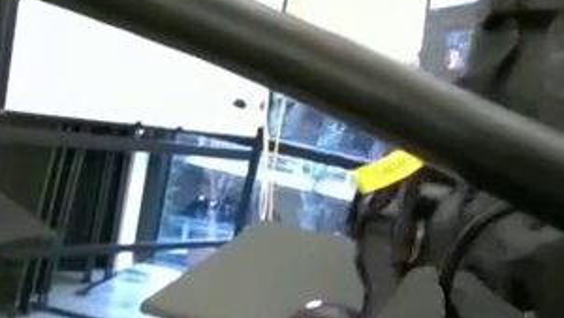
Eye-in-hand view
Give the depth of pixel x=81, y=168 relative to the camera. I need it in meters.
2.79 m
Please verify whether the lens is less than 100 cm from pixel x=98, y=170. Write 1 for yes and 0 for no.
0
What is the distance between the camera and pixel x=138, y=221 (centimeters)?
316 cm
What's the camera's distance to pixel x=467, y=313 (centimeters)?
8 cm
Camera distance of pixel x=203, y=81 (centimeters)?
291 cm
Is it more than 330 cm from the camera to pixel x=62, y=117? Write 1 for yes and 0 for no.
0
